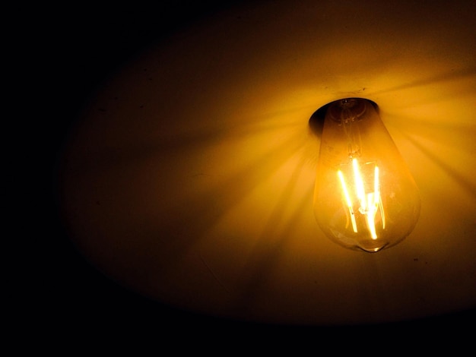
In this photo, of the bulb neck and the surface at (59, 0), the more distant one is the bulb neck.
The depth of the surface at (72, 58) is 371 millimeters.
As for the surface at (308, 146) and the surface at (449, 17), the farther away is the surface at (308, 146).
The bulb glass envelope lies at roughly 425 millimeters from the camera.
distance from the surface at (449, 17) to the bulb glass envelope near (363, 180) is roughly 130 millimeters
Taking depth into account, the surface at (59, 0) and the bulb neck near (347, 110) are 189 millimeters apart.
The direct distance between the surface at (308, 146) and the surface at (72, 58) works out to 160 millimeters.
